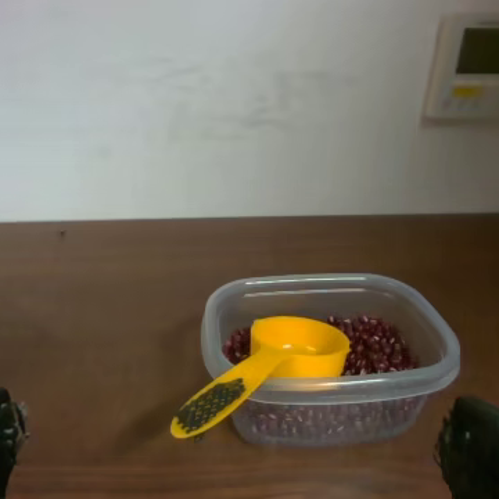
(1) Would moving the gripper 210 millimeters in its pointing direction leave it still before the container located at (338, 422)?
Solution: no
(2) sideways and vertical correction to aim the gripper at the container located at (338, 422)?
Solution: 64 millimeters right; 142 millimeters down
